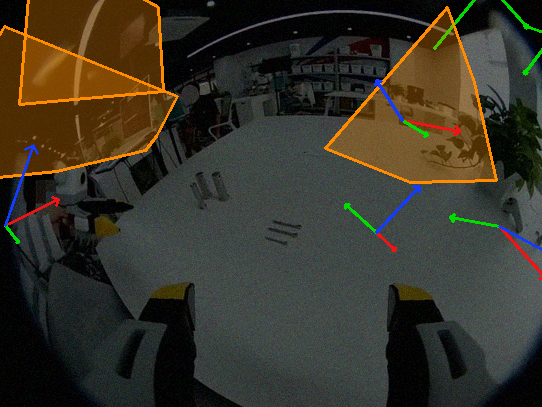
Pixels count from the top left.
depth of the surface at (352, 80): 3.70 meters
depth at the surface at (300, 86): 3.81 meters
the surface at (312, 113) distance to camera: 4.22 meters
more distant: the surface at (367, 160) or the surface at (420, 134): the surface at (420, 134)
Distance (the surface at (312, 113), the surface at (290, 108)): 0.76 meters
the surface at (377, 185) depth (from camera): 0.37 meters
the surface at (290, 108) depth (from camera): 3.80 meters
